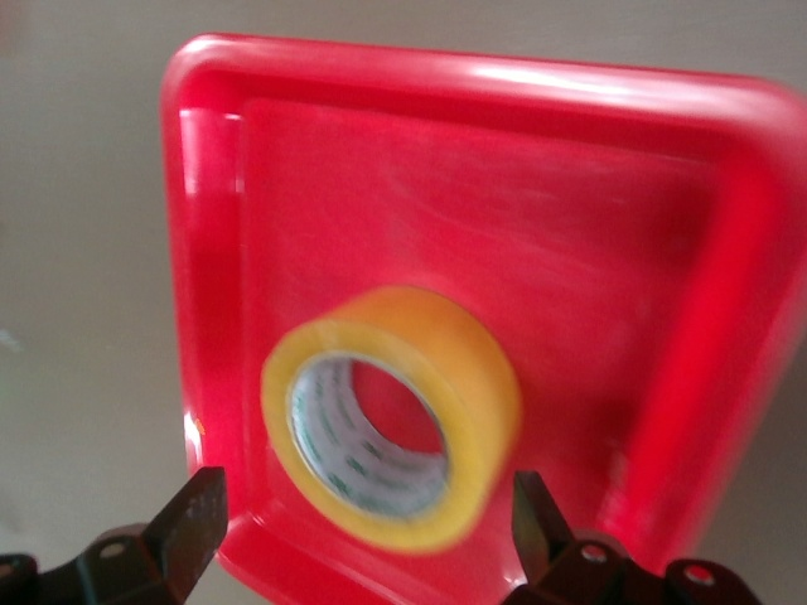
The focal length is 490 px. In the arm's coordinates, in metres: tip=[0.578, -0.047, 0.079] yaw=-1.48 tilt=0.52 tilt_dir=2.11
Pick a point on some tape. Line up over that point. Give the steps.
Tape: pixel (394, 419)
Where the gripper would land: (462, 378)
Error right in the image ≈ -0.038 m
Error up in the image ≈ -0.035 m
Image right, in the arm's axes = (cos(yaw), sin(yaw)) = (cos(-1.48), sin(-1.48)) = (0.091, -0.996)
Image up, in the arm's axes = (-sin(yaw), cos(yaw)) = (0.996, 0.091)
Move = error right · image right + error up · image up = -0.038 · (0.091, -0.996) + (-0.035) · (0.996, 0.091) = (-0.038, 0.035) m
Goal = tip + move = (0.578, -0.047) + (-0.038, 0.035) = (0.540, -0.012) m
Distance to move = √((-0.038)² + 0.035²) = 0.052 m
Lined up before the move (within 0.02 m)? 0.052 ≥ 0.02, so no
